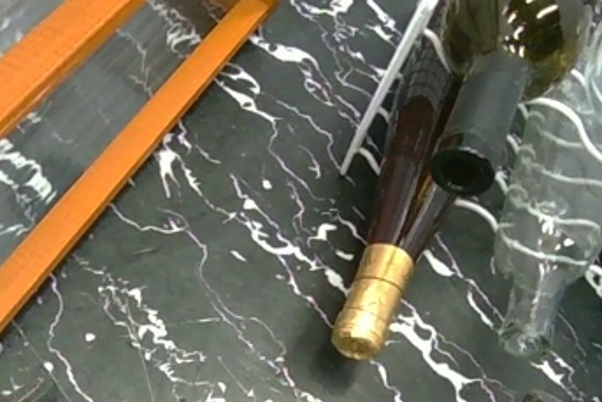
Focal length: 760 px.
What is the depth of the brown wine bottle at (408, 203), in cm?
46.9
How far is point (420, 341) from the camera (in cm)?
46.5
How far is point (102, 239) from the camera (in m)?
0.434
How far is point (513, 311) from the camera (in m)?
0.442
